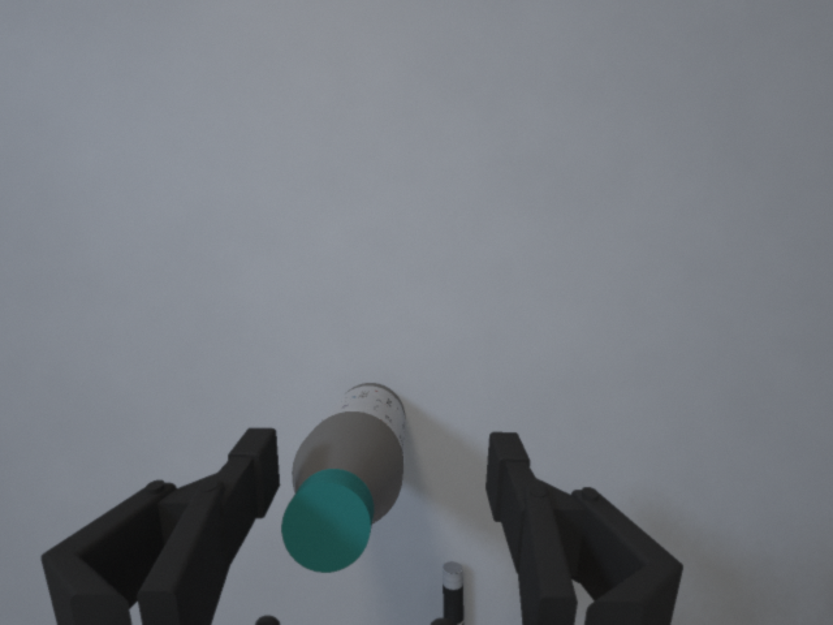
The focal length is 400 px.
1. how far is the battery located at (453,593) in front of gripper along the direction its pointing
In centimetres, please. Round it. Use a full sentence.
Along the tool axis, the battery located at (453,593) sits beyond the tool tip by 8 centimetres.
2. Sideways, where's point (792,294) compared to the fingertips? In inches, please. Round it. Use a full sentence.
Taken left-right from the claw, point (792,294) is located 11 inches right.
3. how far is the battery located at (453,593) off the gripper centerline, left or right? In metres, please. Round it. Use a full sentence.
To line the gripper up with the battery located at (453,593), it needs to move 0.04 metres right.
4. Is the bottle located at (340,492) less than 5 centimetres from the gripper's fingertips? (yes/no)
Yes
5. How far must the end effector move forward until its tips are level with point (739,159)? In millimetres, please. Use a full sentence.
Ignoring sideways offset, point (739,159) is ahead of the fingertips along the tool axis by 181 millimetres.
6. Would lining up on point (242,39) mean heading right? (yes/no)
No
